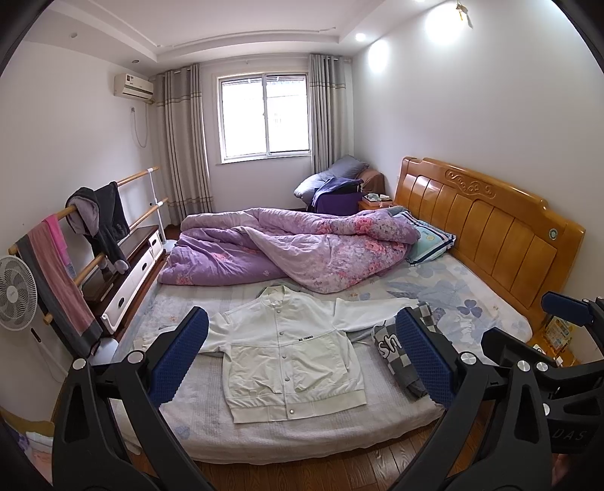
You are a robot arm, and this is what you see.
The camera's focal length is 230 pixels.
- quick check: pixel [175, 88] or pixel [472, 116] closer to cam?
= pixel [472, 116]
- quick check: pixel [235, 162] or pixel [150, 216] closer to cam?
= pixel [150, 216]
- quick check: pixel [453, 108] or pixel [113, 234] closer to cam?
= pixel [453, 108]
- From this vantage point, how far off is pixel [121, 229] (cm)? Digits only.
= 162
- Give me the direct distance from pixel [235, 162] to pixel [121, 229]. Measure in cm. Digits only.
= 206
